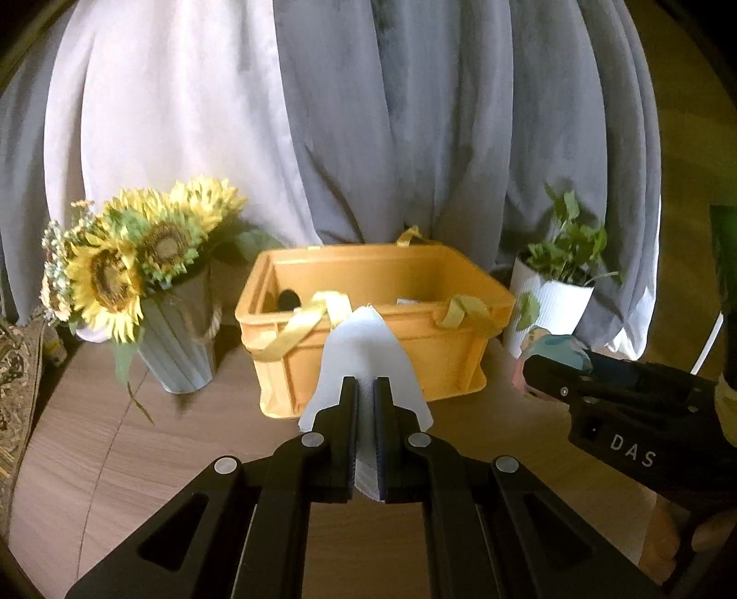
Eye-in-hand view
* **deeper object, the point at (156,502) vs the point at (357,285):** point at (357,285)
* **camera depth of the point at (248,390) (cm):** 34.2
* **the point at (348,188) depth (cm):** 37.5
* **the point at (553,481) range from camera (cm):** 22.3
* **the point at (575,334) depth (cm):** 44.9
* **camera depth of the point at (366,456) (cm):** 10.7
